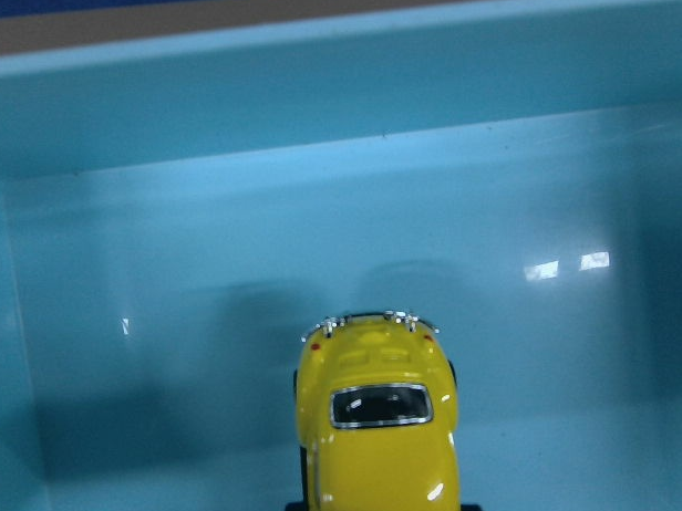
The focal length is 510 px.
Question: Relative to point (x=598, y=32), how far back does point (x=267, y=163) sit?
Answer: 7.7cm

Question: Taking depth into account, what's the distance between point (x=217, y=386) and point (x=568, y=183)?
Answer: 17.0cm

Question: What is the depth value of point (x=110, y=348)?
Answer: 21.3cm

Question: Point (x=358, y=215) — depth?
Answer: 21.2cm

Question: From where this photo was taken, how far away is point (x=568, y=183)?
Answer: 21.4cm

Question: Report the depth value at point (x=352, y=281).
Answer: 21.4cm

